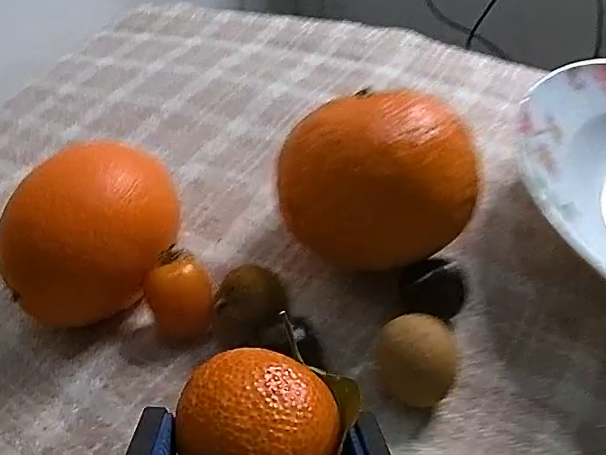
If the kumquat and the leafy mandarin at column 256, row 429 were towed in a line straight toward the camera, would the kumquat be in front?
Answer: no
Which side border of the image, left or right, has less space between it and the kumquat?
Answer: left
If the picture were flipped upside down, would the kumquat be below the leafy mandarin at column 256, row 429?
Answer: yes
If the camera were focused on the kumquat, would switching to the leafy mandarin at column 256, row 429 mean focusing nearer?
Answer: yes
